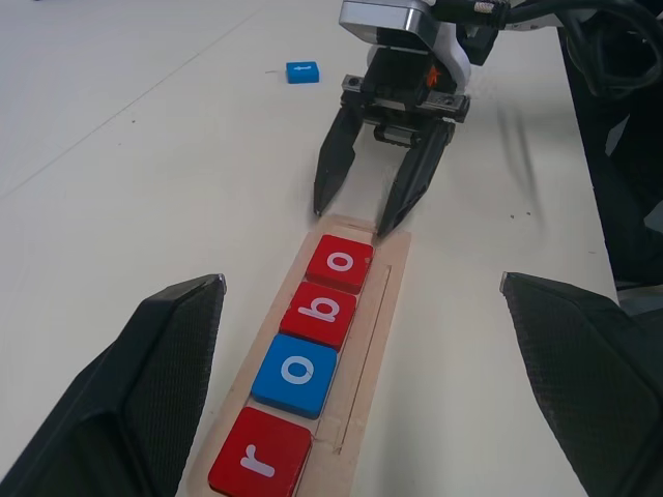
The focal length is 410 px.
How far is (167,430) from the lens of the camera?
69 mm

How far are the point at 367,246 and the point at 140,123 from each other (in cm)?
23.3

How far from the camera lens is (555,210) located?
267 millimetres

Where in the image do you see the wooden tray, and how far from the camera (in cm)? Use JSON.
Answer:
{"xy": [380, 312], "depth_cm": 20.9}

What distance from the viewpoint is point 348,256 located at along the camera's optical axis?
22.9 centimetres

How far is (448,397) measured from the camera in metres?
0.18

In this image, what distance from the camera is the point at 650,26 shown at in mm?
167

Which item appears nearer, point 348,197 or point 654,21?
point 654,21

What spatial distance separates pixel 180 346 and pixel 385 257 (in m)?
0.17

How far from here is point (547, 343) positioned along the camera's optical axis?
8.3 cm

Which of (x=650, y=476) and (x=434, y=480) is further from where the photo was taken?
(x=434, y=480)

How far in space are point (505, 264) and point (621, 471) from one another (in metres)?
0.18

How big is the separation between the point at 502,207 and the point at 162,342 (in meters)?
0.25

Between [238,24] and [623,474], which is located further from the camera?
[238,24]

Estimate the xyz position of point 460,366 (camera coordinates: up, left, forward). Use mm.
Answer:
(-54, -61, 191)

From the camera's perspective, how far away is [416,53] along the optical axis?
21.5cm

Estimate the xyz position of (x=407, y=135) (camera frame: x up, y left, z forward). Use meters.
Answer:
(0.070, -0.045, 0.242)

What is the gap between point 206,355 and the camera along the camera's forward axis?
0.09 m
